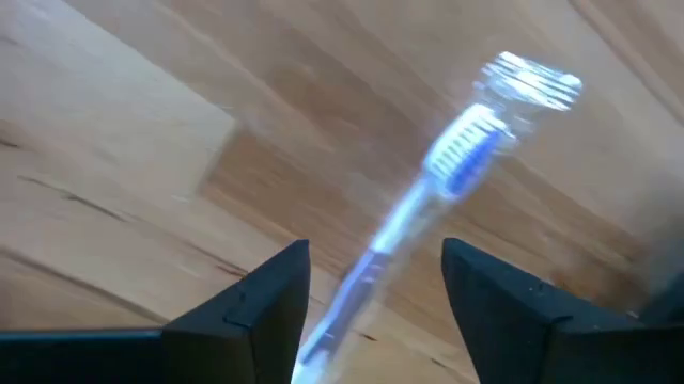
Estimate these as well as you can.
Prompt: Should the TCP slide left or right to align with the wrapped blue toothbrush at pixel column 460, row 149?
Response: right

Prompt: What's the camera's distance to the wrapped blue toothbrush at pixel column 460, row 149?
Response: around 124 mm

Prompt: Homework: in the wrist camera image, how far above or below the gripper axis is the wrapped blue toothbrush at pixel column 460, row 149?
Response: 26 mm up

